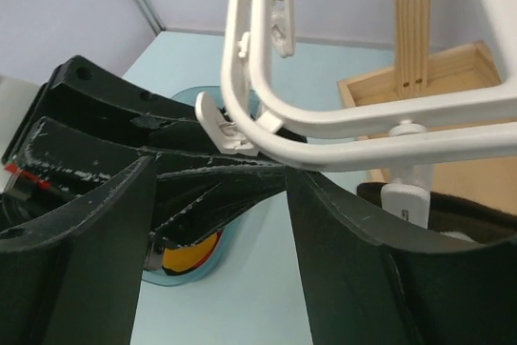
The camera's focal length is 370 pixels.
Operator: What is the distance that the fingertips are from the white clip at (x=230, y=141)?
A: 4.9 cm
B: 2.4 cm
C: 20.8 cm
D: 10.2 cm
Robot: B
